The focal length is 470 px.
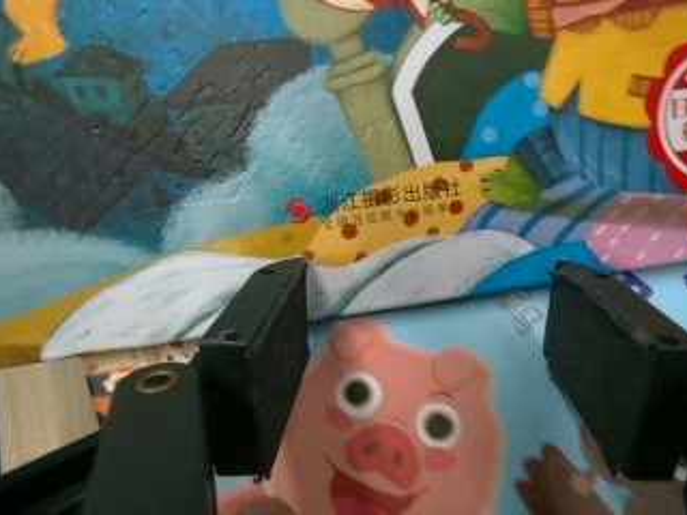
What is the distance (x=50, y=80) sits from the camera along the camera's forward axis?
8.6 cm

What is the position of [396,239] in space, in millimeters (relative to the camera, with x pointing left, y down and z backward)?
(-11, -4, -92)

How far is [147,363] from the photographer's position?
94mm

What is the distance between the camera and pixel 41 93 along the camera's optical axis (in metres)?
0.086

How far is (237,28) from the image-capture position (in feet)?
0.276

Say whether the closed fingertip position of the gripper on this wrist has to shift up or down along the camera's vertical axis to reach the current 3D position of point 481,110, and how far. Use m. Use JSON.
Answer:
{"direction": "up", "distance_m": 0.034}

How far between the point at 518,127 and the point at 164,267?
0.073m

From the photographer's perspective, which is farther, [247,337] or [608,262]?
[608,262]

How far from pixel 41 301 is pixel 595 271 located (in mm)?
104

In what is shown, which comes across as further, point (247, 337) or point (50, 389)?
point (50, 389)

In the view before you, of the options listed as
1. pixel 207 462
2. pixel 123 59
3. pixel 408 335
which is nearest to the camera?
pixel 207 462

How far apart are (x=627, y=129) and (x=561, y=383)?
54 millimetres

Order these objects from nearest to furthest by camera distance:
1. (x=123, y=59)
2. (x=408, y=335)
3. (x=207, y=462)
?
(x=207, y=462) < (x=123, y=59) < (x=408, y=335)

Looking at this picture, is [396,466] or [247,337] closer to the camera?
[247,337]

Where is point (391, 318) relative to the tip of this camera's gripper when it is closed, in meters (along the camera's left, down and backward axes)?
(0.006, 0.008, -0.001)

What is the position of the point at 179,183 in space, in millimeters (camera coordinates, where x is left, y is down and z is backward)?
(30, -14, -89)

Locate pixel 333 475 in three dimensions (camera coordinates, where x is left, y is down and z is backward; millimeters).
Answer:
(2, 44, -95)

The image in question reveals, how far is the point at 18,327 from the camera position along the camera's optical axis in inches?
3.65

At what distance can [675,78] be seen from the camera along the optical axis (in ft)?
0.292

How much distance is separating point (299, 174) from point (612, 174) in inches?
2.67

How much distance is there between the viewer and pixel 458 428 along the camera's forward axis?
0.321 feet

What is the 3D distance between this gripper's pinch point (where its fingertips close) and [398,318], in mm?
10

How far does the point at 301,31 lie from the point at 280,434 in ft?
0.228

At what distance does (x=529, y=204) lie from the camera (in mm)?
92

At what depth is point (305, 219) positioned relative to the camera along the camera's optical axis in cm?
9.1

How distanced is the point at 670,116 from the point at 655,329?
2.11 inches

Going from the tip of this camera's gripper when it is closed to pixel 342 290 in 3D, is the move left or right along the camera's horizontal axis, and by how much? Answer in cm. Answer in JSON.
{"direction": "left", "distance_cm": 1.8}
